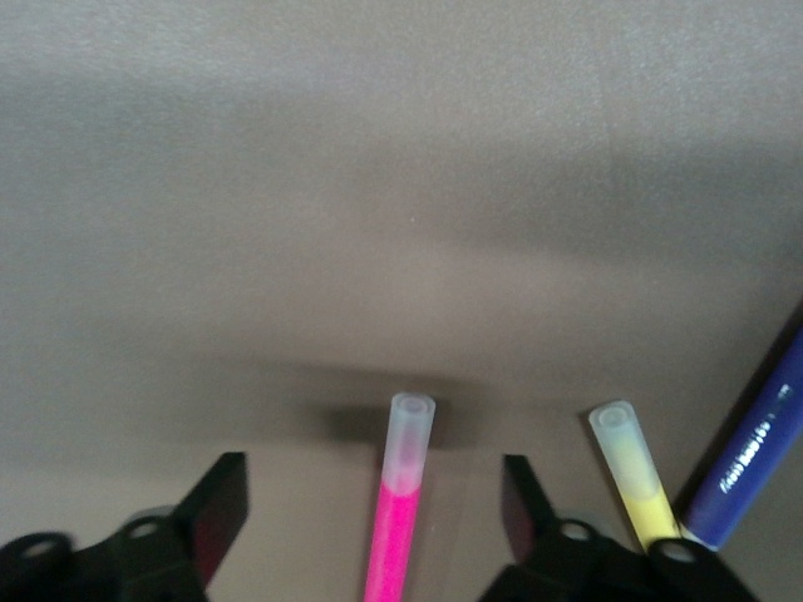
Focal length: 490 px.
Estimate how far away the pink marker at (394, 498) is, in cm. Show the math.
Actual size: about 1.6 cm
Opposite edges: (378, 496), (419, 502)
Size in the image = sqrt((419 - 378)^2 + (502 - 496)^2) = 41 px
Distance = focal length * actual size / size in the image = 490 * 1.6 / 41 = 19.1 cm
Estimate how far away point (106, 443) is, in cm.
19.5
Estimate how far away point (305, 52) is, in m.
0.139
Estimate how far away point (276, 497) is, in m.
0.204
